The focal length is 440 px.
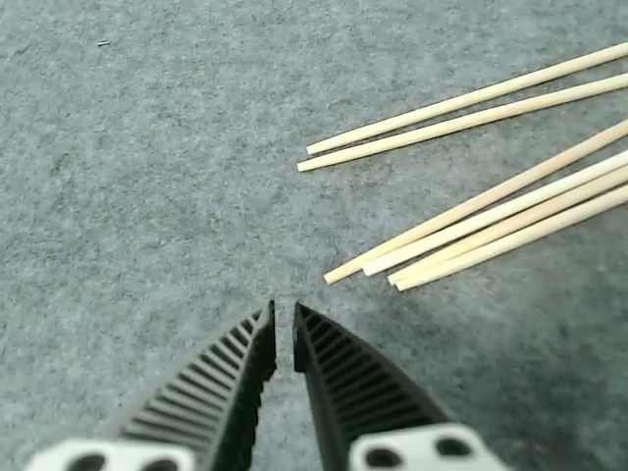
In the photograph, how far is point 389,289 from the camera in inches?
6.84

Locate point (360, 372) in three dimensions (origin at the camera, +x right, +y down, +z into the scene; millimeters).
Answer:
(11, 30, 98)

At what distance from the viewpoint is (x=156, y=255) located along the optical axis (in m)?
0.206

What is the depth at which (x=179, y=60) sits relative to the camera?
0.263 m

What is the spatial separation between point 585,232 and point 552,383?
5.8cm

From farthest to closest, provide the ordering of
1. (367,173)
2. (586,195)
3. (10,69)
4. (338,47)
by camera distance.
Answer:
1. (10,69)
2. (338,47)
3. (367,173)
4. (586,195)

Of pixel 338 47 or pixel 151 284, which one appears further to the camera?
pixel 338 47

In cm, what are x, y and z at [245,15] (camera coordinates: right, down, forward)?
(-4.0, -13.4, 26.8)

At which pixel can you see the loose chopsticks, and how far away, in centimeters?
(490,221), 17.4 centimeters

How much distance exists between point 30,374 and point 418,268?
17.3cm

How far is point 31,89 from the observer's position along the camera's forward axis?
0.283 m

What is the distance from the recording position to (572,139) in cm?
18.4

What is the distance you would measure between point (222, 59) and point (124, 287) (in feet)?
0.459

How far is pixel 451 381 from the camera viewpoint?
155mm

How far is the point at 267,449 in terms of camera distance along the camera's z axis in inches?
6.23

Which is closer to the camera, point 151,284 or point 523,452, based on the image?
point 523,452

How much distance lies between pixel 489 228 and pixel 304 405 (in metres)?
0.098

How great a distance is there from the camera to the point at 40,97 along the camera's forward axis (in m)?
0.278
